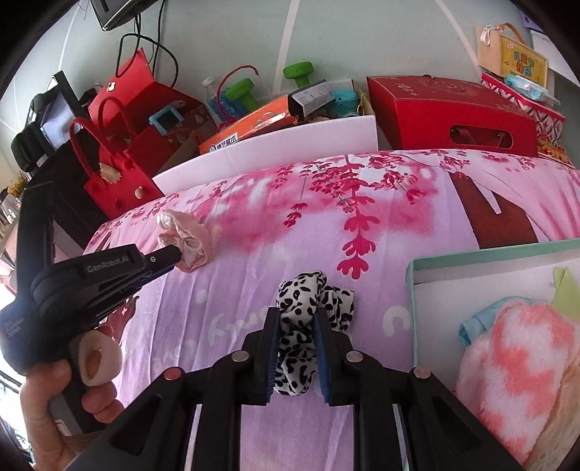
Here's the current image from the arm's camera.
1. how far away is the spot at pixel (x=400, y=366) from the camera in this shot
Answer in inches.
around 4.5 inches
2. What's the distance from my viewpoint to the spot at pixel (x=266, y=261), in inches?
around 7.6 inches
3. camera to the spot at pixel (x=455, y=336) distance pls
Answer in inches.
around 4.3 inches
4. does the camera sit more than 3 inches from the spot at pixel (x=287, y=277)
yes
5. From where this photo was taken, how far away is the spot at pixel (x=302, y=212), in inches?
around 8.5 inches
